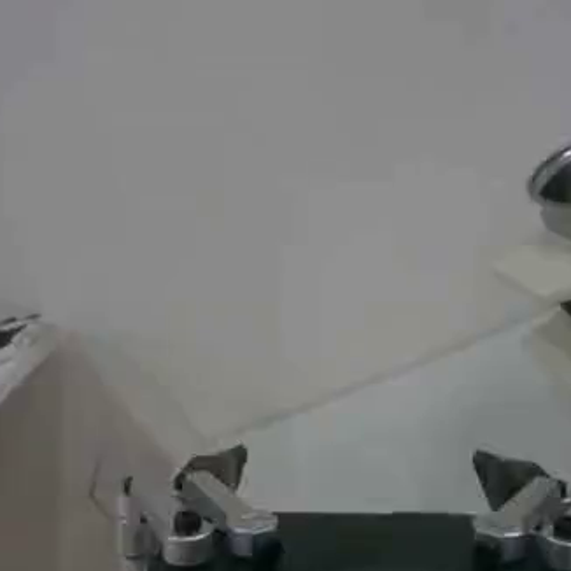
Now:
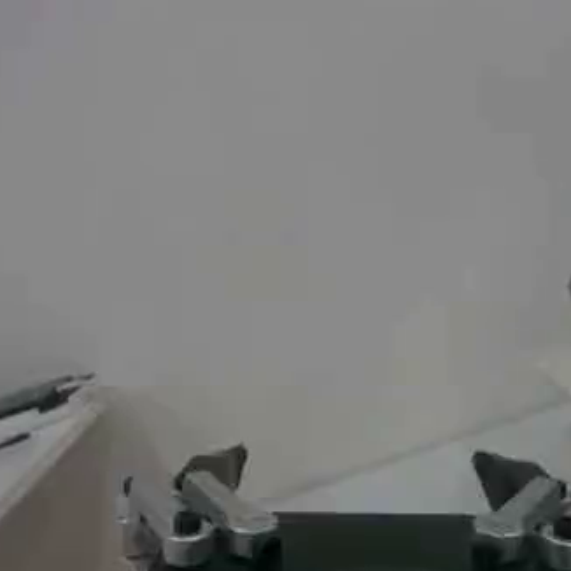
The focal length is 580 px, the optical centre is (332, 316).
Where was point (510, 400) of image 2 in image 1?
[471, 321]
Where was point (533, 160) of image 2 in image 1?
[488, 69]
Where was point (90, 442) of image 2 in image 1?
[41, 385]
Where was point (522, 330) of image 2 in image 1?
[481, 249]
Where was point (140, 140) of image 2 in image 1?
[67, 57]
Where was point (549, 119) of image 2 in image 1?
[504, 24]
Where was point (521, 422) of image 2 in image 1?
[482, 342]
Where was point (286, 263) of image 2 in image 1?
[235, 188]
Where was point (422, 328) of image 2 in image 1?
[380, 251]
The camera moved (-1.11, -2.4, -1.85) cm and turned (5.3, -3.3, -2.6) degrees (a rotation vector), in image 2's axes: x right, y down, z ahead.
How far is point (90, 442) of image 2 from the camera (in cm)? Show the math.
In image 1: (41, 385)
Lens distortion: small
Without the rotation = (41, 385) rotated by (-5.3, 3.3, 2.6) degrees = (74, 425)
Parallax in y = 425 - 442 = -17 px
Pixels from centre = 425 - 316 = 109 px
Depth = (focal length × move down - pixels from centre × move ahead) / parallax = (580 × (-2.4) - 109 × (-1.85)) / (-17) = (-1392 - (-201.65)) / (-17) = -1190.35 / (-17) = 70.0 cm
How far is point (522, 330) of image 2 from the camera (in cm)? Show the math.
In image 1: (481, 249)
Lens distortion: small
Without the rotation = (481, 249) rotated by (-5.3, 3.3, 2.6) degrees = (518, 310)
Parallax in y = 310 - 330 = -20 px
Pixels from centre = 310 - 316 = -6 px
Depth = (focal length × move down - pixels from centre × move ahead) / parallax = (580 × (-2.4) - (-6) × (-1.85)) / (-20) = (-1392 - 11.1) / (-20) = -1403.1 / (-20) = 70.2 cm
